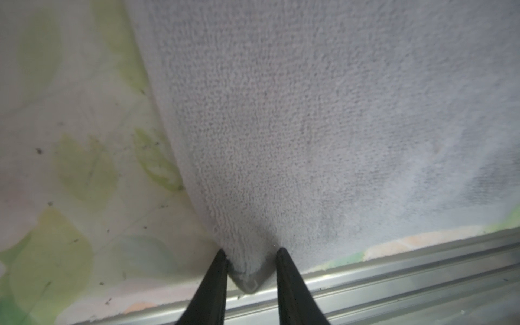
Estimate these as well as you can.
How far to the left or right of where the gripper is pointing is the large plain grey terry towel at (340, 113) (centimeters)?
4 centimeters to the right
How far in front of the tool tip does the large plain grey terry towel sit along the tool axis, ignoring sideways offset (centimeters)?
1 centimeter
